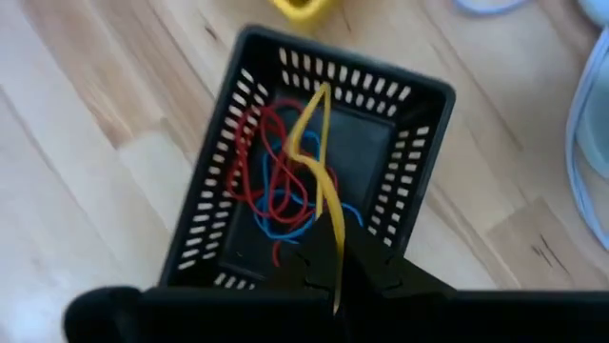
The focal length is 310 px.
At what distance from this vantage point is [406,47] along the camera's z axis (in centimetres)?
20.5

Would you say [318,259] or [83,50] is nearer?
[318,259]

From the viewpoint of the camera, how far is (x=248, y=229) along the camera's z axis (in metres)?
0.207

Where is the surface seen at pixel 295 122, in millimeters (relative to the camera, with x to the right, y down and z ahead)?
(-6, -33, 204)

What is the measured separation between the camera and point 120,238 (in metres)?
0.214

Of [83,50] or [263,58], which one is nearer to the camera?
[263,58]

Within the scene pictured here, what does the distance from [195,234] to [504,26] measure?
0.766 ft

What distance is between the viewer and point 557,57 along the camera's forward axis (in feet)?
0.653

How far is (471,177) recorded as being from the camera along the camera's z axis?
20.2cm

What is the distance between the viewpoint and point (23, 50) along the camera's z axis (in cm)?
21.9

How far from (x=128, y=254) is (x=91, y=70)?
5.20 inches

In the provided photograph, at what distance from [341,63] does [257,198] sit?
99mm

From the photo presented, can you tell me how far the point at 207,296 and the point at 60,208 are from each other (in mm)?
245

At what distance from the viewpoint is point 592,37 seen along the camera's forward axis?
0.197m

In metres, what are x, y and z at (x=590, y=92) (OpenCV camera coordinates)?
(0.178, -0.050, 0.190)

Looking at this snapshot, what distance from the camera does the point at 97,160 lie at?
0.216 metres

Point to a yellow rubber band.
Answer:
(319, 162)

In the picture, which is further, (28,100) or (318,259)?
(28,100)
